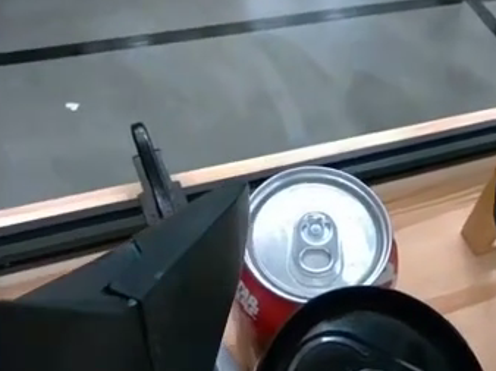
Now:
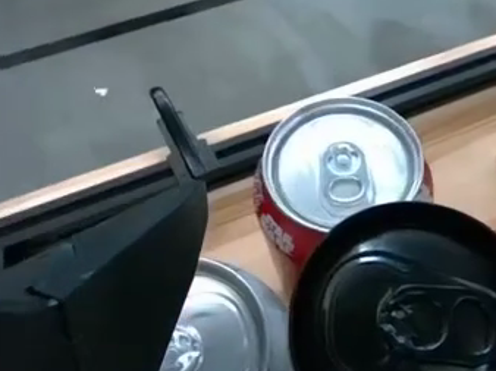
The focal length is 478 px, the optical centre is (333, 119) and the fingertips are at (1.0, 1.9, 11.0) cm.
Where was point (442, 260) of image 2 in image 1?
[399, 347]
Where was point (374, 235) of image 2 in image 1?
[341, 314]
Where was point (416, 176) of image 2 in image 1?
[383, 254]
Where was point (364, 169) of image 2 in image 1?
[335, 241]
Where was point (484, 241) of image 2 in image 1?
[445, 335]
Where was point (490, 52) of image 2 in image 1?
[465, 130]
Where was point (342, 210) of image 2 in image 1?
[310, 280]
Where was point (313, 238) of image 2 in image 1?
[280, 306]
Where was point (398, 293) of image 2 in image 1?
out of view
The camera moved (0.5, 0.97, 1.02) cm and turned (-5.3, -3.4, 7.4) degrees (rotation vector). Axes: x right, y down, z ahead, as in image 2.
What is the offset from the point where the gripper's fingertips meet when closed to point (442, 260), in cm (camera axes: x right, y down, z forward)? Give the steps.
Same point in image 1: (399, 347)
Lens distortion: small, but the shift is too small to rely on once the turn is undone
Estimated depth ≈ 10.9 cm
Right of the camera = (x - centre x) × depth / focal length = (442 - 333) × 10.9 / 478 = 2.5 cm
Down from the camera = (y - centre y) × depth / focal length = (260 - 119) × 10.9 / 478 = 3.2 cm
From the fingertips = (right, down, depth) - fingertips = (2.5, 3.2, 10.9) - (1.0, 1.9, 11.0) = (1.5, 1.3, -0.1) cm
Is that point where the fingertips would close? maybe
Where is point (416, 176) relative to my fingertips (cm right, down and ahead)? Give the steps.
Same point in image 1: (383, 254)
Lens distortion: small
Corrected for the turn = (383, 254) rotated by (5.3, 3.4, -7.4) degrees = (424, 199)
Shift in y = 199 - 176 = 23 px
Pixels from centre = 199 - 119 = 80 px
Depth = (focal length × move down - pixels from centre × move ahead) / shift = (478 × 0.97 - 80 × 1.02) / 23 = (463.66 - 81.6) / 23 = 382.06 / 23 = 16.6 cm
Right of the camera = (x - centre x) × depth / focal length = (416 - 333) × 16.6 / 478 = 2.9 cm
Down from the camera = (y - centre y) × depth / focal length = (176 - 119) × 16.6 / 478 = 2.0 cm
From the fingertips = (right, down, depth) - fingertips = (2.9, 2.0, 16.6) - (1.0, 1.9, 11.0) = (1.9, 0.1, 5.6) cm
Is that point where the fingertips would close? no
